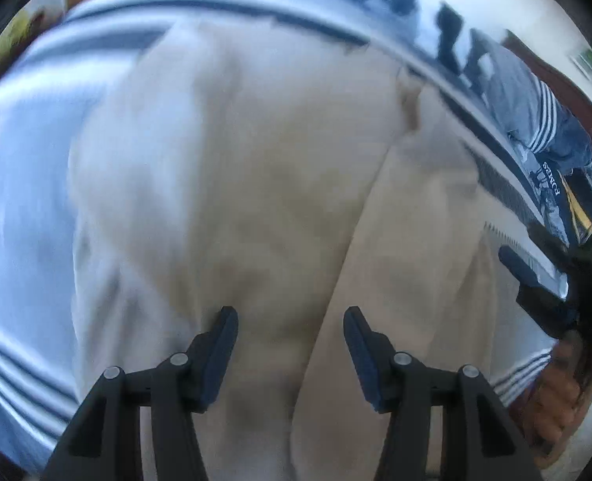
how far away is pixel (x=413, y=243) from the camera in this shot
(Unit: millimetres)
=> 185 mm
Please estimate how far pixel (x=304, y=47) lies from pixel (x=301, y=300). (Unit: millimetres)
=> 307 mm
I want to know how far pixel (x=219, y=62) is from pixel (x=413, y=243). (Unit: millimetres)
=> 253 mm
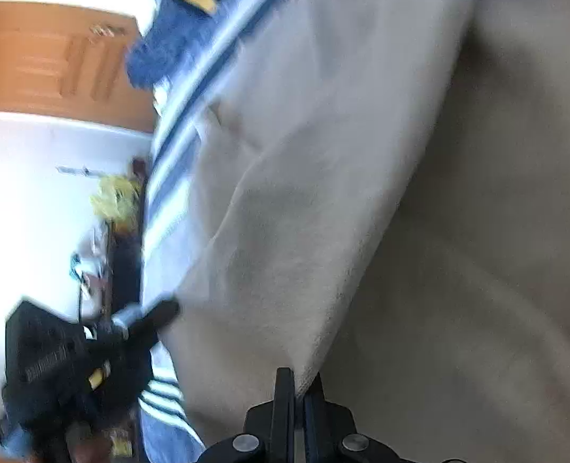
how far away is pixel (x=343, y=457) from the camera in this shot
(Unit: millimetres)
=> 65 mm
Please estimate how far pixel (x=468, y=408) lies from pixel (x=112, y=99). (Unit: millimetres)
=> 2588 mm
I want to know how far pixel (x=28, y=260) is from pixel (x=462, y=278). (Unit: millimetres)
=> 2181 mm
